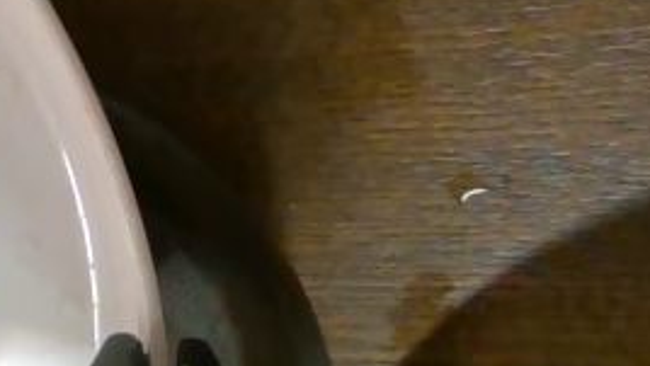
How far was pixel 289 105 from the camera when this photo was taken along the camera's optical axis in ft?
0.378

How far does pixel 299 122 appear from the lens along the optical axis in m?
0.116

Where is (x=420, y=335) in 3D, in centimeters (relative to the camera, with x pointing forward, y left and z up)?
(12.3, -1.3, -2.2)

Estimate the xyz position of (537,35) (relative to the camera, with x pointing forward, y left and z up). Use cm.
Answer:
(11.3, -2.8, 2.0)

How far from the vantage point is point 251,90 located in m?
0.115

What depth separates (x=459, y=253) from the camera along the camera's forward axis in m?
0.120

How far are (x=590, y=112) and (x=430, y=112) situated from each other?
21 millimetres

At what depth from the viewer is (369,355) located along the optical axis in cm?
12.4

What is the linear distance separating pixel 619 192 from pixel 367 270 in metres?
0.035

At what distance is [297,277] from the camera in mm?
121

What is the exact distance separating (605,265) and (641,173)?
0.014 meters

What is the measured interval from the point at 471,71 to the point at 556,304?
3.5 cm

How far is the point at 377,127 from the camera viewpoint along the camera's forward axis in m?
0.116

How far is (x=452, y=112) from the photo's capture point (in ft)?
0.380

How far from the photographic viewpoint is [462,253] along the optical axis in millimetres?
120

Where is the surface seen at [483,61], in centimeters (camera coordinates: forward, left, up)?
(11.4, -2.1, 1.7)

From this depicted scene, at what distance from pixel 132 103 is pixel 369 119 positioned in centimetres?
3.5

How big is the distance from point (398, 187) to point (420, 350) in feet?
0.080
